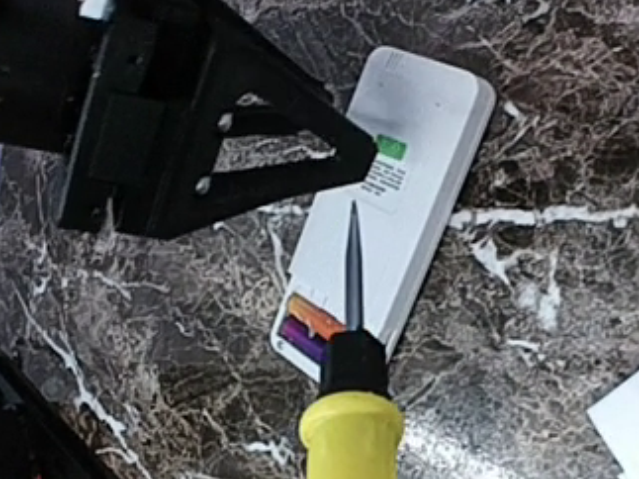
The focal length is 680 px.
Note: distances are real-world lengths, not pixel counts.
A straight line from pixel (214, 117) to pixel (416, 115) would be 9cm long.
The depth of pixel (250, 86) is 19cm.
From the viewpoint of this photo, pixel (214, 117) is 19cm away.
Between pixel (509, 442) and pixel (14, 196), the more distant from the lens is pixel (14, 196).
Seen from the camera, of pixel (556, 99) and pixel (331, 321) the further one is pixel (331, 321).
